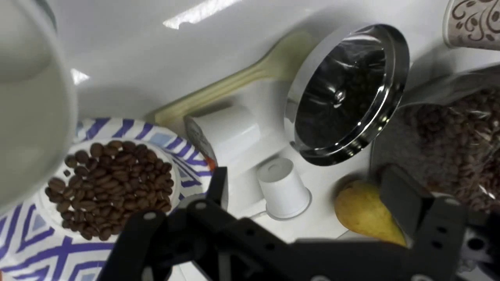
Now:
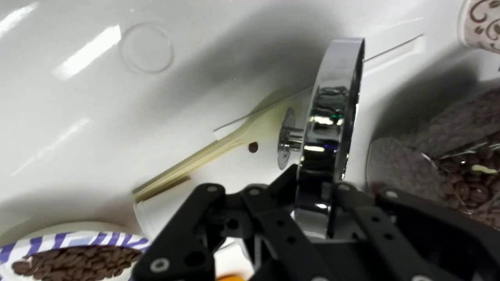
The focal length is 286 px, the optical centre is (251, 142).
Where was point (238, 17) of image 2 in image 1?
out of view
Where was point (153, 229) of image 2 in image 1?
[223, 141]
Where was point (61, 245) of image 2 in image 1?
[144, 137]
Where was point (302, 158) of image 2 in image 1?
moved
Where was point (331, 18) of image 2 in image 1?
out of view
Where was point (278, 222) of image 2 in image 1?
on the gripper
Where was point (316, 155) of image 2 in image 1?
moved
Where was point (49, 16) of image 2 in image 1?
out of view
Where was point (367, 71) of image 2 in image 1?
hidden
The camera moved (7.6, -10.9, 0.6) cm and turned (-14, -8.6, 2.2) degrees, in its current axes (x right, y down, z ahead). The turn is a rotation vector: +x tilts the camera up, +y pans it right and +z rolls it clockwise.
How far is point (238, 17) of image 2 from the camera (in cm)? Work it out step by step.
Match in image 1: out of view, so can't triangulate
Estimated depth: about 16.1 cm
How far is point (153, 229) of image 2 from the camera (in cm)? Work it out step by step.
Match in image 1: (223, 141)
Lens distortion: small
Corrected for the turn = (223, 141) rotated by (14, 8.6, -2.2) degrees = (265, 70)
Disparity in y = 70 - 229 = -159 px
Pixels from centre = 70 - 142 = -72 px
Depth = (focal length * move down - pixels from centre * move ahead) / disparity = (286 * (-10.9) - (-72) * 0.6) / (-159) = (-3117.4 - (-43.2)) / (-159) = -3074.2 / (-159) = 19.3 cm
